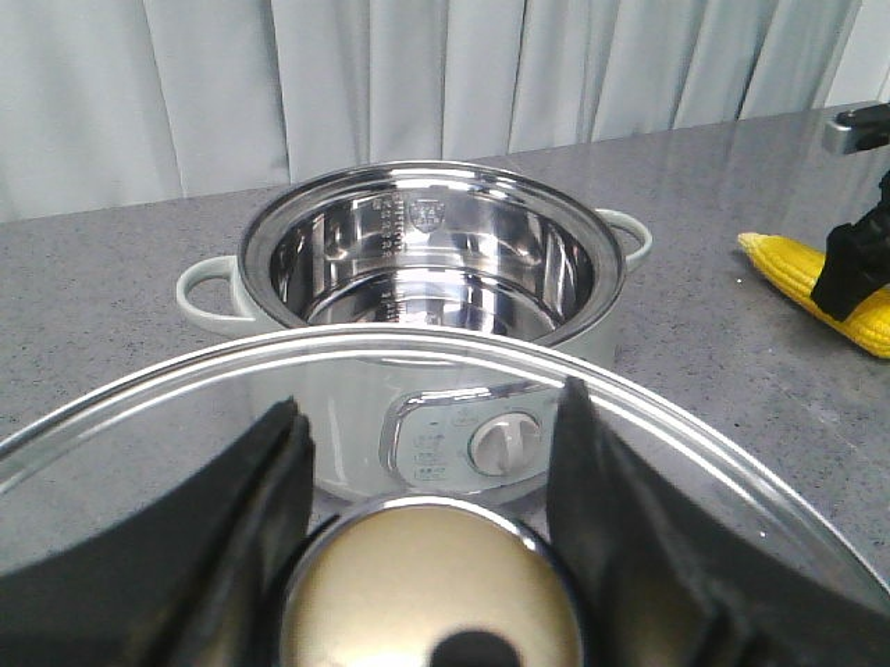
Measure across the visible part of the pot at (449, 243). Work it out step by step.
Physical size ≈ 22.8 cm
Opposite edges: (241, 242), (625, 271)
Size in pixels = √((625 − 241)² + (271 − 242)²) = 385 px
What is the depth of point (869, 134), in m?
0.491
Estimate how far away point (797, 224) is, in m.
0.749
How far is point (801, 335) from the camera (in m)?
0.580
